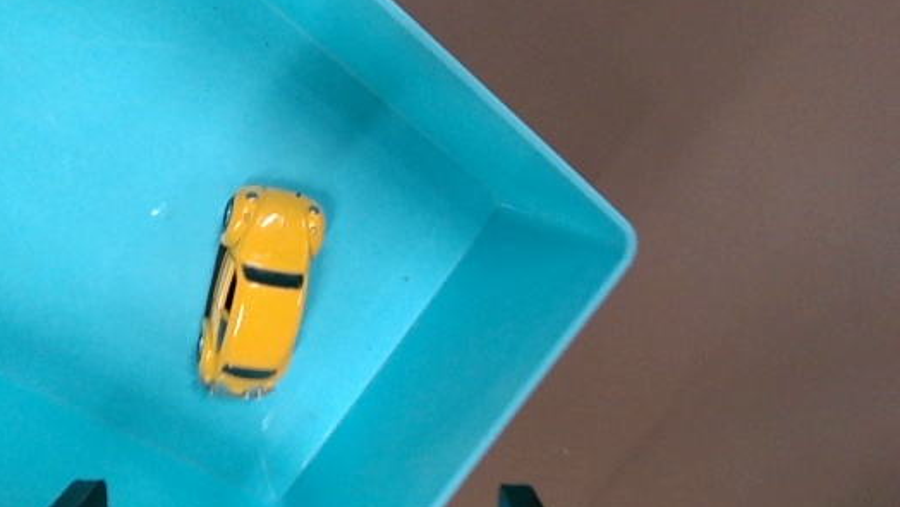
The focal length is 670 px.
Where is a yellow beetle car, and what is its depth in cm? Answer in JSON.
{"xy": [272, 238], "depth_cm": 31.8}
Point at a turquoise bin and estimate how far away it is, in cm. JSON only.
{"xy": [66, 40], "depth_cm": 29.5}
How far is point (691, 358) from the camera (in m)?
0.463
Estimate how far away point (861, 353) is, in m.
0.517
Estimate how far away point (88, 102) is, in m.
0.304
